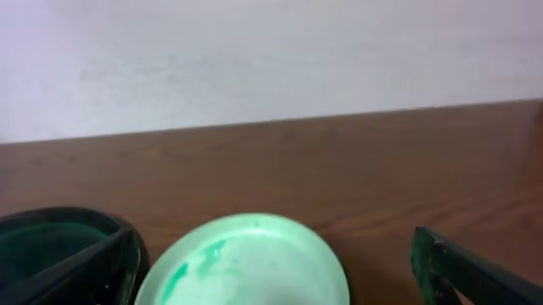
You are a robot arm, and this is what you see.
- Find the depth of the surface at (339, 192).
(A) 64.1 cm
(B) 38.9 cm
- (B) 38.9 cm
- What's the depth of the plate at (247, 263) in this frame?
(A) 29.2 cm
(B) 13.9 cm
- (A) 29.2 cm
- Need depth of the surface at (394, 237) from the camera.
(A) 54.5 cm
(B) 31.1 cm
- (B) 31.1 cm
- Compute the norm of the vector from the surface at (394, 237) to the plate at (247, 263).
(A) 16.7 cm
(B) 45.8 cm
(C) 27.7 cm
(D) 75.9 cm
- (A) 16.7 cm
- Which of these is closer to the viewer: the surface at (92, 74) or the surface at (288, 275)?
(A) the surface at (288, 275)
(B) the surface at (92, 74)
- (A) the surface at (288, 275)
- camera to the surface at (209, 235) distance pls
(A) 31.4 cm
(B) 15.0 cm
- (A) 31.4 cm
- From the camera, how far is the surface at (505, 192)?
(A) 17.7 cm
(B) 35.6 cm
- (B) 35.6 cm
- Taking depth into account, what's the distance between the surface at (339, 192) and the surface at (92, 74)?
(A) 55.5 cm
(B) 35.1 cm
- (A) 55.5 cm
